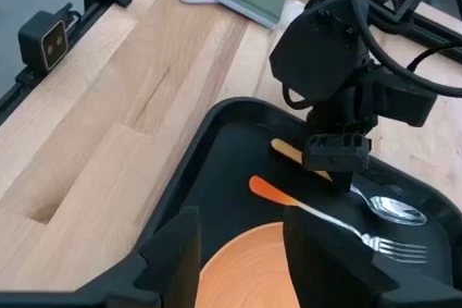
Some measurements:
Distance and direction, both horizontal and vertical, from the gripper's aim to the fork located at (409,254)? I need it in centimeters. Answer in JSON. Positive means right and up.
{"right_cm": 21.4, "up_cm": -18.0}

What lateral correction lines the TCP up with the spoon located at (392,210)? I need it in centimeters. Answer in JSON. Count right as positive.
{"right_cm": 20.6}

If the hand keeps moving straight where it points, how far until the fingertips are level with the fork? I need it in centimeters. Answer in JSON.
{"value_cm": 23.1}

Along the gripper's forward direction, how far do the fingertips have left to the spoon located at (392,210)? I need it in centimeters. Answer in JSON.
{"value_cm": 26.6}

